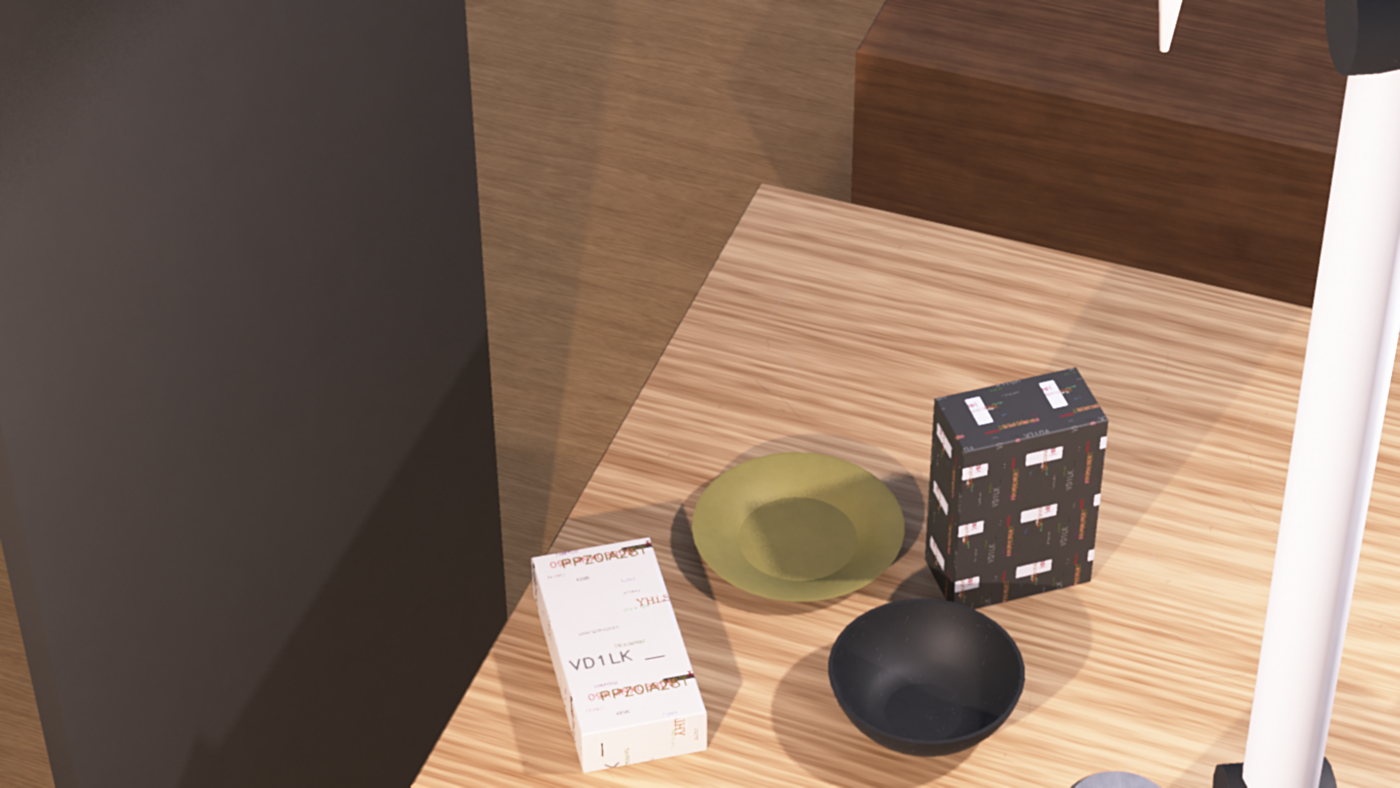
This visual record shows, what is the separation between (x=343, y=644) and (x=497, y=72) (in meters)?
1.51

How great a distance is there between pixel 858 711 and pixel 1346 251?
2.003 feet

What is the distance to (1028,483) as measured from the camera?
2.16 metres

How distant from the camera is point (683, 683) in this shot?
212.9cm

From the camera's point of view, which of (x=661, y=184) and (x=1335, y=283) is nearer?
(x=1335, y=283)

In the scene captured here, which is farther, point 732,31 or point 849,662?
point 732,31

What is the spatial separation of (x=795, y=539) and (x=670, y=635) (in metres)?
0.16

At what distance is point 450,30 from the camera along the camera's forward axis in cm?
258.2

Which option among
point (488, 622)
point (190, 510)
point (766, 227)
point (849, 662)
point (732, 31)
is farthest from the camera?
point (732, 31)

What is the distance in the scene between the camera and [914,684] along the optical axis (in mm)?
2174

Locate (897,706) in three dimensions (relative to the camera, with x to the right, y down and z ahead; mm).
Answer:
(136, 215, 2159)

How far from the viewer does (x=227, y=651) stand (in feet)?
8.02

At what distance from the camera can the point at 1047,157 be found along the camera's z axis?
3476 mm

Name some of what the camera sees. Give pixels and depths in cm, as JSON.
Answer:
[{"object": "plate", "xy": [798, 526], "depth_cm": 228.9}, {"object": "bowl", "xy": [926, 676], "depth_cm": 217.8}]

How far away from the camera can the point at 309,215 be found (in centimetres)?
239.6

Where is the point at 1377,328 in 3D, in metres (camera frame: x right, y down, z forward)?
(0.363, -0.035, 1.687)

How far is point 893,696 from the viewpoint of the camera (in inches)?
85.26

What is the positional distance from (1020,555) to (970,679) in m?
0.10
